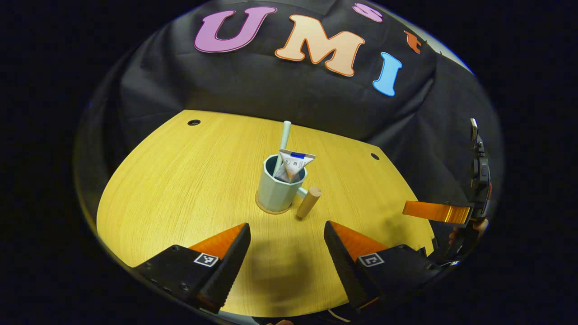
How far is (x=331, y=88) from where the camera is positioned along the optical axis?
527 millimetres

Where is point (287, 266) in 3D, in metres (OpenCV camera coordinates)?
(-0.002, 0.213, 0.209)

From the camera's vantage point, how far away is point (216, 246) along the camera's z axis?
0.282 ft

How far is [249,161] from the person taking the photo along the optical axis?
402mm

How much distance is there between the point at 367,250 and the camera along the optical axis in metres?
0.079

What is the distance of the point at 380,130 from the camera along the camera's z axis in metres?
0.691

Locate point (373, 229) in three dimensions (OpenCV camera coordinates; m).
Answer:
(0.229, 0.198, 0.308)

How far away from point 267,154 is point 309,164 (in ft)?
0.463

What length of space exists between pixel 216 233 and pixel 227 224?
0.033 metres

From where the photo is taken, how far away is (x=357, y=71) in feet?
1.480

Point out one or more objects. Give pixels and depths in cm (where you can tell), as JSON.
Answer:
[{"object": "pale green toothbrush", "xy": [282, 143]}, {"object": "wooden handle", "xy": [309, 202], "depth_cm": 22.9}, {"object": "round tan coaster", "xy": [269, 209], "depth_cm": 28.8}, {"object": "pale green cup", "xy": [276, 192], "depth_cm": 23.9}, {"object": "white toothpaste tube", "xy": [290, 164], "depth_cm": 19.2}, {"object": "yellow wooden desktop", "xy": [180, 180], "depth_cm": 28.0}]

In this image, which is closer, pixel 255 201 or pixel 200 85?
pixel 255 201

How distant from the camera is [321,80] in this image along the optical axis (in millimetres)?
499

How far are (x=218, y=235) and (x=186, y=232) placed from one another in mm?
181

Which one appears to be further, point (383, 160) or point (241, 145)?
point (383, 160)

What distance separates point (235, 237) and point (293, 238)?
19.2cm

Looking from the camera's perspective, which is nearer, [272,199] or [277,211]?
[272,199]

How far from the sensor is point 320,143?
0.596 m
